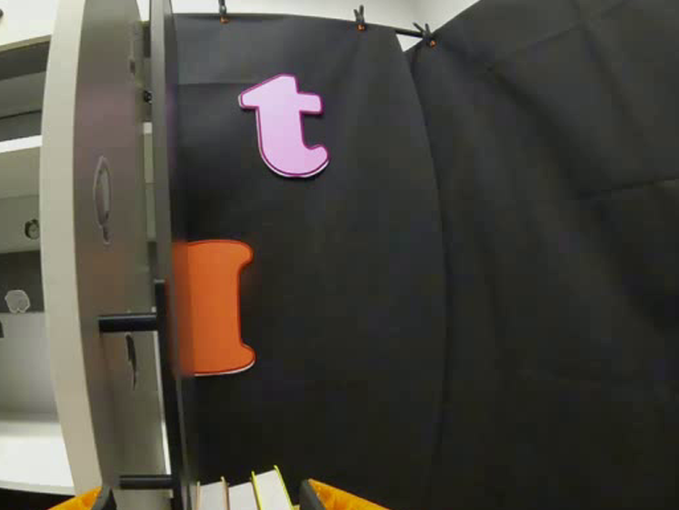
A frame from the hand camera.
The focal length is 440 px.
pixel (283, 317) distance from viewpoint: 0.807 meters
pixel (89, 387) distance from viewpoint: 0.136 meters
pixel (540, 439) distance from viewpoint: 0.656 meters
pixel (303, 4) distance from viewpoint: 0.943 meters
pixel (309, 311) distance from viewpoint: 0.820 meters
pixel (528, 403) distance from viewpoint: 0.700 meters
